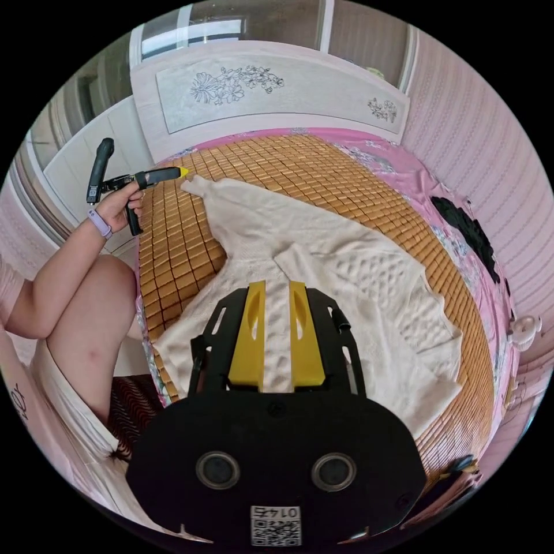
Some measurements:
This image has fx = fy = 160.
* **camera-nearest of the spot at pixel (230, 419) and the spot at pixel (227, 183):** The spot at pixel (230, 419)
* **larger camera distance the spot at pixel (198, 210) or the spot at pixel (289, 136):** The spot at pixel (289, 136)
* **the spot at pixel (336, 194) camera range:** 460 millimeters
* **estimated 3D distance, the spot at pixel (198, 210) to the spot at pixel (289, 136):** 714 millimeters
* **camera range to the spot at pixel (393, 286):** 322 millimeters
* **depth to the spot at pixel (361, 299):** 303 millimeters
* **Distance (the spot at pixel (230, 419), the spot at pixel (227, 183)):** 543 millimeters
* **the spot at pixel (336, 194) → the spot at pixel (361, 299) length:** 355 millimeters
